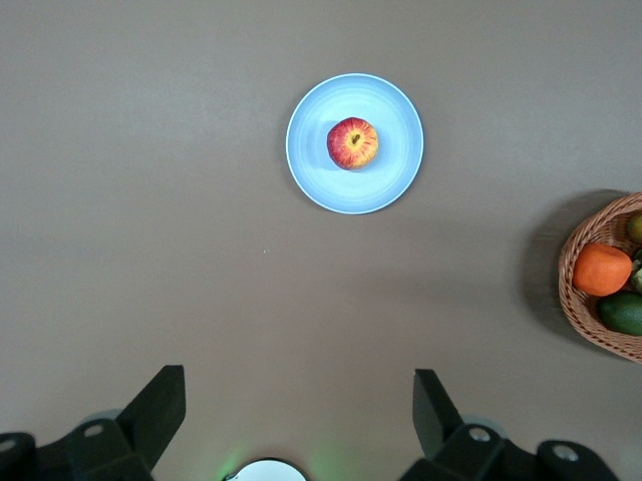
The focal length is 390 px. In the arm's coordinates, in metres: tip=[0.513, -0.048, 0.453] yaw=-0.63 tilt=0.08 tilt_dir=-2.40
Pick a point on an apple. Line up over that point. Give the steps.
Apple: at (353, 140)
Going straight down, the gripper lands at: (322, 234)
Offset right in the picture ≈ 0.045 m
Offset up in the picture ≈ 0.137 m
Picture right, in the arm's axes = (cos(yaw), sin(yaw)) = (cos(-0.63), sin(-0.63)) = (0.808, -0.589)
Picture up, in the arm's axes = (-sin(yaw), cos(yaw)) = (0.589, 0.808)
Move = offset right × picture right + offset up × picture up = 0.045 × (0.808, -0.589) + 0.137 × (0.589, 0.808) = (0.117, 0.084) m
Goal = tip + move = (0.513, -0.048) + (0.117, 0.084) = (0.630, 0.036) m
Length of the move = √(0.117² + 0.084²) = 0.144 m
Lined up to begin with (within 0.02 m)? 0.144 ≥ 0.02, so no
